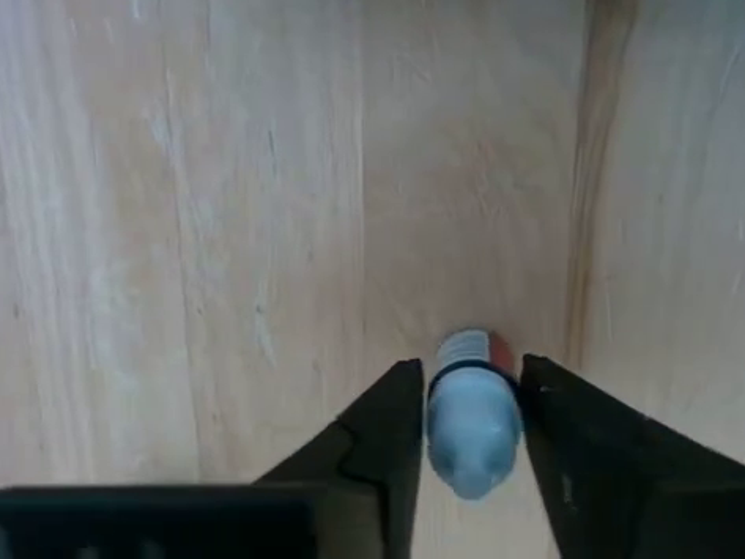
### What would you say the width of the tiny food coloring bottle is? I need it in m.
0.016

